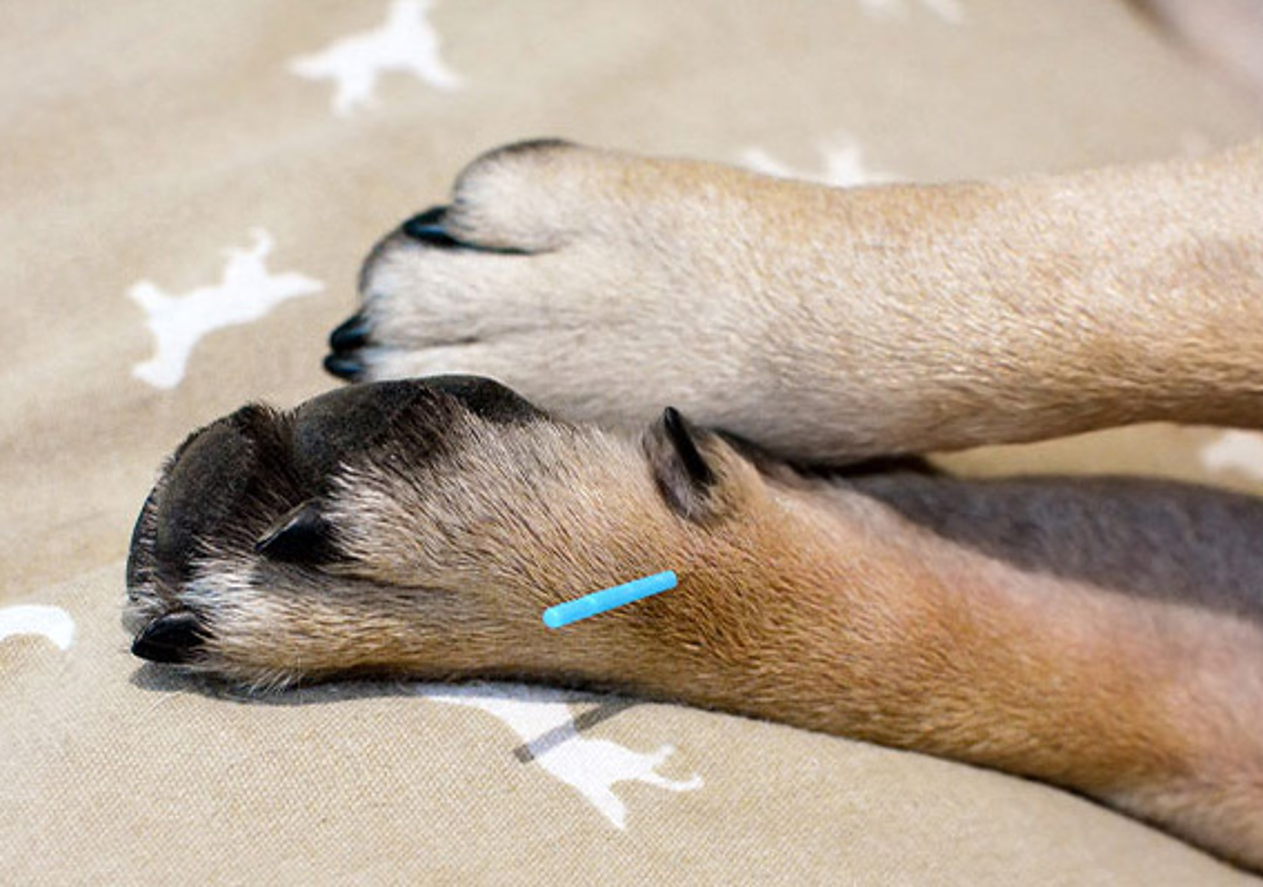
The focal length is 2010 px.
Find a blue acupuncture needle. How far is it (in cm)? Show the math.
Location: (608, 599)
Edge pixels: (545, 621), (674, 576)
Span in the image = √((674 − 545)² + (621 − 576)²) = 137 px
Actual span ≈ 2.0 cm
Distance = focal length × actual span ÷ span in the image = 2010 × 2.0 ÷ 137 = 29.3 cm
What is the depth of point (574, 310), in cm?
32.8
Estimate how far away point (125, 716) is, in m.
0.287
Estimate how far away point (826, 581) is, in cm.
31.6
